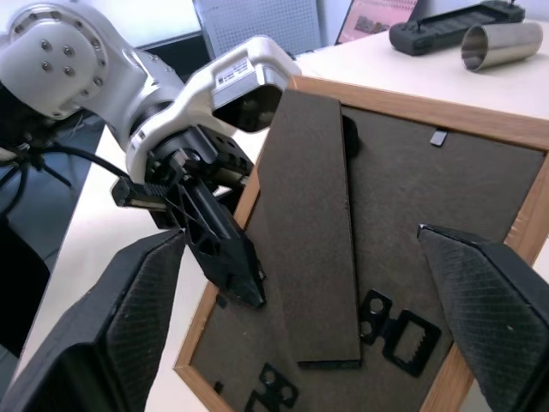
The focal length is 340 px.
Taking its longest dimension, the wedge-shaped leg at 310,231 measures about 4 in.
